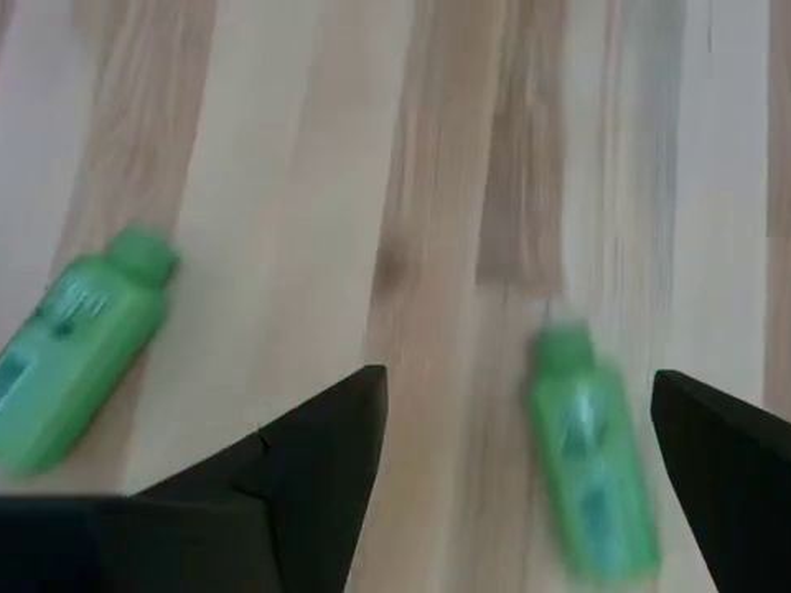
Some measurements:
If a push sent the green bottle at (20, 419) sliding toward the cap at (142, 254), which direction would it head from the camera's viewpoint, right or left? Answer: right
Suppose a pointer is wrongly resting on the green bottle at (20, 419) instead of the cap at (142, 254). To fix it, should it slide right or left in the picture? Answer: right
